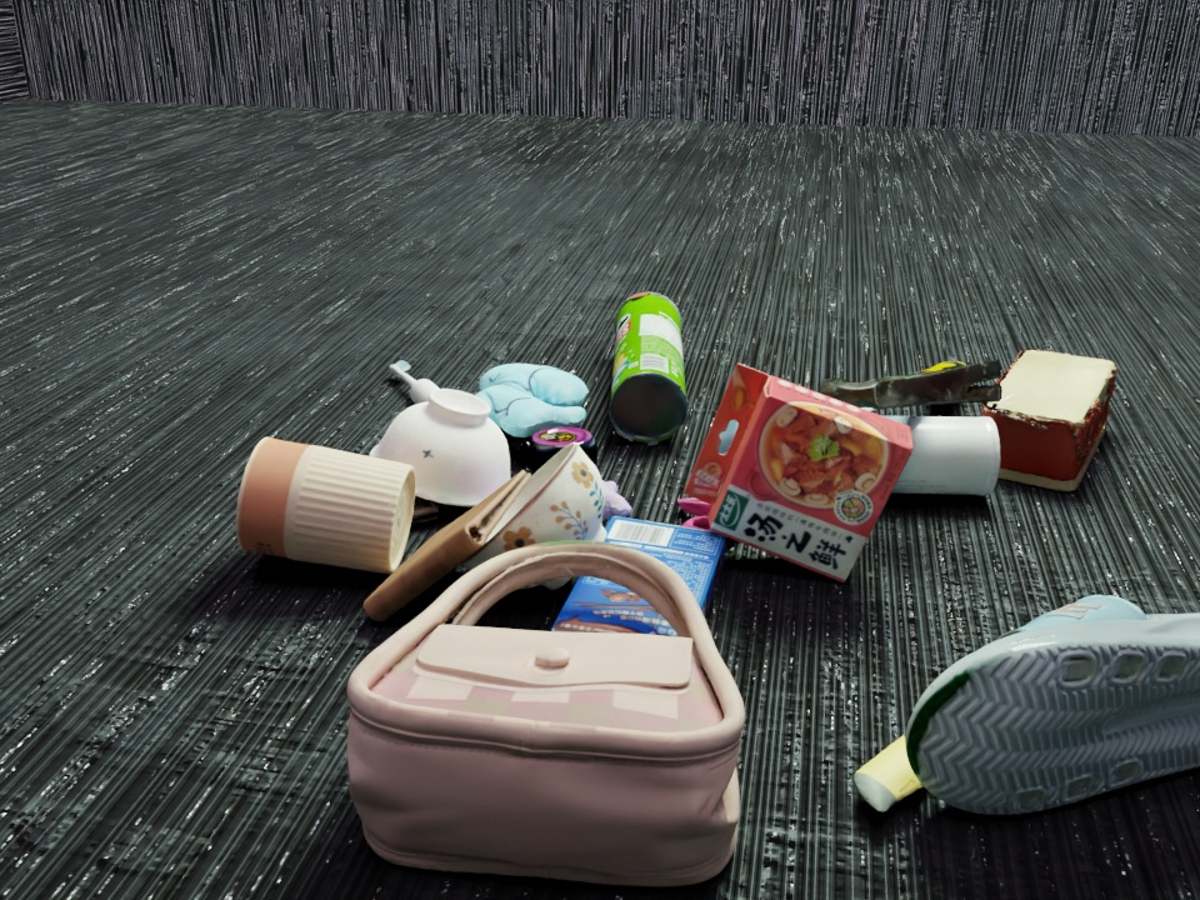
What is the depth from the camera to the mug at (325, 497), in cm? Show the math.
Edges: (239, 491), (412, 520)
True size across the line of sight ≈ 12.5 cm
Apparent size = √((412 - 239)² + (520 - 491)²) = 175 px
Focal length ≈ 1150 px
Distance = focal length · true size / apparent size = 1150 · 12.5 / 175 = 82.1 cm
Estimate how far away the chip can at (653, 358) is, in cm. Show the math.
Edges: (648, 292), (648, 443)
True size across the line of sight ≈ 14.5 cm
Apparent size = 443 - 292 = 151 px
Distance = focal length · true size / apparent size = 1150 · 14.5 / 151 = 110.4 cm
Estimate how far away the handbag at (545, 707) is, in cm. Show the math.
Edges: (348, 714), (745, 714)
True size across the line of sight ≈ 21.7 cm
Apparent size = 745 - 348 = 397 px
Distance = focal length · true size / apparent size = 1150 · 21.7 / 397 = 62.9 cm
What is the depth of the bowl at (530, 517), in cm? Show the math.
Edges: (465, 564), (603, 534)
True size across the line of sight ≈ 9.7 cm
Apparent size = √((603 - 465)² + (564 - 534)²) = 141 px
Distance = focal length · true size / apparent size = 1150 · 9.7 / 141 = 79.1 cm
